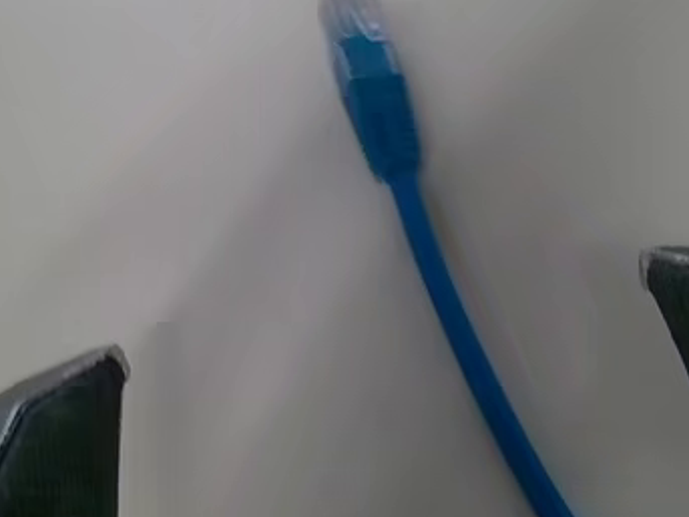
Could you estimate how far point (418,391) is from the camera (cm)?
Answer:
11.8 cm.
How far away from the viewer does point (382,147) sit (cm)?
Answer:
12.9 cm.
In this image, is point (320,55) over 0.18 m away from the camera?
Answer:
No.
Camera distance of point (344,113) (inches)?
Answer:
5.4 in.
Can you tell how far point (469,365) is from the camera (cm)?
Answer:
11.7 cm.
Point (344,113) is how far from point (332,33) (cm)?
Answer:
1.6 cm.
